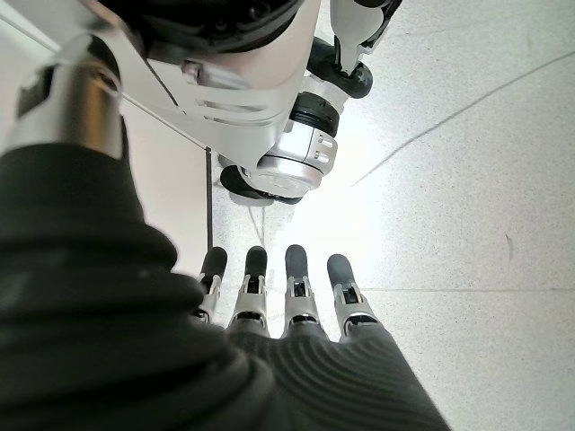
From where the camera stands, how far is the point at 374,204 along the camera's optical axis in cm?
60.3

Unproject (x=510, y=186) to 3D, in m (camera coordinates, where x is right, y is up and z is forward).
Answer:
(0.479, 0.025, 0.574)

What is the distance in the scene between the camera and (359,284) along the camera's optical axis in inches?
23.48

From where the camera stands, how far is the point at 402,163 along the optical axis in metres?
0.602

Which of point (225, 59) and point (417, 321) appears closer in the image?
point (225, 59)

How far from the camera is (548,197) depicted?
1.856 feet

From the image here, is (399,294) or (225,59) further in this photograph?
(399,294)

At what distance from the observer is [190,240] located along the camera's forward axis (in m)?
0.512

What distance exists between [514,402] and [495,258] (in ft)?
0.888

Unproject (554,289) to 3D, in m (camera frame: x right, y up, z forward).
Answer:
(0.548, -0.173, 0.555)

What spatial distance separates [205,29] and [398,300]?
0.620 metres

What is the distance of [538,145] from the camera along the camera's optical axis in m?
0.573

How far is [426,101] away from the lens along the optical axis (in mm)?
605

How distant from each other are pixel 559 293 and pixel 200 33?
2.529 ft

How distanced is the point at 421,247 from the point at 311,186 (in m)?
0.376

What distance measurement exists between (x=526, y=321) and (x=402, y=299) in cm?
22.3

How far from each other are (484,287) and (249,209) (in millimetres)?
494

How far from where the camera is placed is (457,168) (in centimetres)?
58.8

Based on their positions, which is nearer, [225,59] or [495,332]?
[225,59]

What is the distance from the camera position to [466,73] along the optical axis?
599 millimetres

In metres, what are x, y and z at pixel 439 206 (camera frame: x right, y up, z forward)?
(0.350, -0.016, 0.587)
